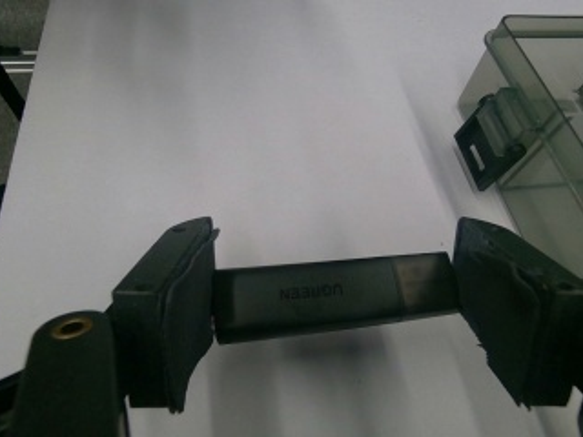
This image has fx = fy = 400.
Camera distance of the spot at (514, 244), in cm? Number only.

7.4

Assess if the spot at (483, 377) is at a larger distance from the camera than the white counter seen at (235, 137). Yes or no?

no

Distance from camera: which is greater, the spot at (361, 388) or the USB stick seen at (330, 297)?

spot at (361, 388)

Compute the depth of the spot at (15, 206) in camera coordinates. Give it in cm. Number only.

13.4

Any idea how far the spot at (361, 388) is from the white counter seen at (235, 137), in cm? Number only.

10.1

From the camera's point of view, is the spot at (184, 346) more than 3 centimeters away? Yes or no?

yes

